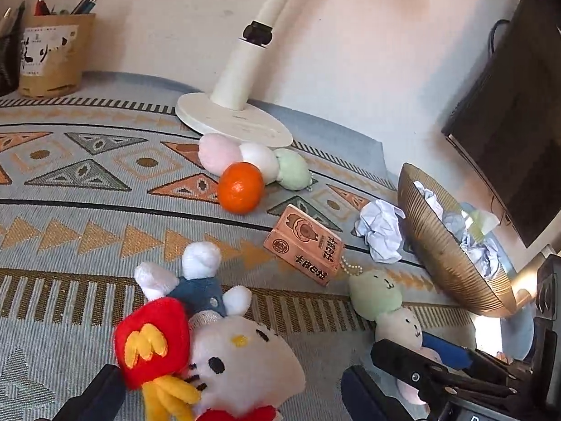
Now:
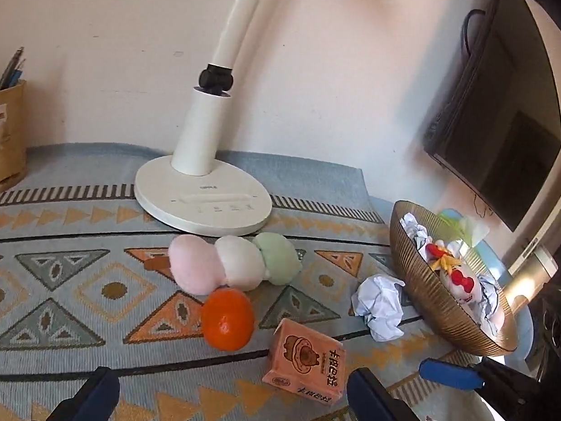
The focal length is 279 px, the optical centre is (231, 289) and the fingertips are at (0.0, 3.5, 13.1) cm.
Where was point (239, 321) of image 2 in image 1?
[251, 186]
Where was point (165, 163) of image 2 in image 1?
[204, 97]
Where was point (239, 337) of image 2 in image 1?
[248, 199]
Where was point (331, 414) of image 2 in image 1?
[325, 295]
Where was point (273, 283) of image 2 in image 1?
[284, 186]
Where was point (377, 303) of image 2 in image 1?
[377, 220]
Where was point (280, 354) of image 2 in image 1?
[282, 222]
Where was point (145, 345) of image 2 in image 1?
[165, 198]
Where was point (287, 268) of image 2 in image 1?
[298, 175]
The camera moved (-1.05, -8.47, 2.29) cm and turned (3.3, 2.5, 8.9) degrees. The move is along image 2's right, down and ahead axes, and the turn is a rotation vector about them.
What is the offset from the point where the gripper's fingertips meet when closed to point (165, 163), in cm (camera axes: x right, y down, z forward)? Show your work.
Same point in image 1: (204, 97)
Lens distortion: too large to triangulate
Estimated depth ~ 30.4 cm
Right of the camera ~ -7.9 cm
Down from the camera ~ -15.1 cm
From the fingertips = (right, down, depth) - fingertips = (-7.9, -15.1, 30.4) - (0.0, 3.5, 13.1) = (-7.9, -18.6, 17.3) cm
Would the fingertips close on that exact spot? no
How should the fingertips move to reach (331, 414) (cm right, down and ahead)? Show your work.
Same point in image 1: (325, 295)
Lens distortion: too large to triangulate
Estimated depth ~ 17.8 cm
Right of the camera ~ 7.2 cm
Down from the camera ~ 9.1 cm
From the fingertips = (right, down, depth) - fingertips = (7.2, 9.1, 17.8) - (0.0, 3.5, 13.1) = (7.2, 5.6, 4.7) cm
Would the fingertips close on that exact spot? no
